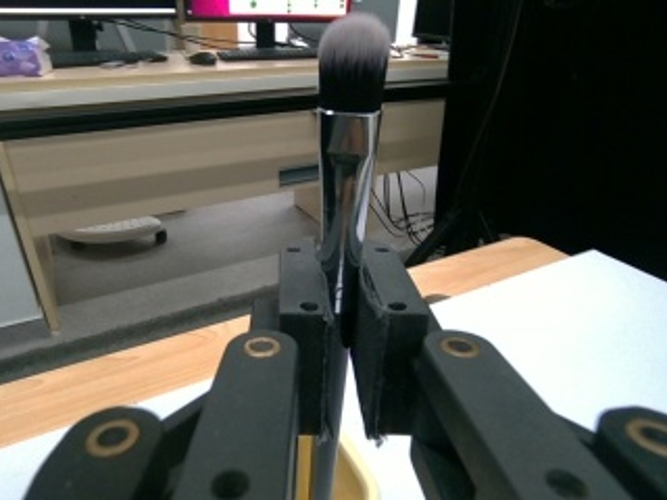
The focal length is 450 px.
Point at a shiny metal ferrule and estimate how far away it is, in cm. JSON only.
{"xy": [347, 130], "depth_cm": 8.2}
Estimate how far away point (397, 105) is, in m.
1.645
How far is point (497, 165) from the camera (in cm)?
147.3
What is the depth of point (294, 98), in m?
1.112
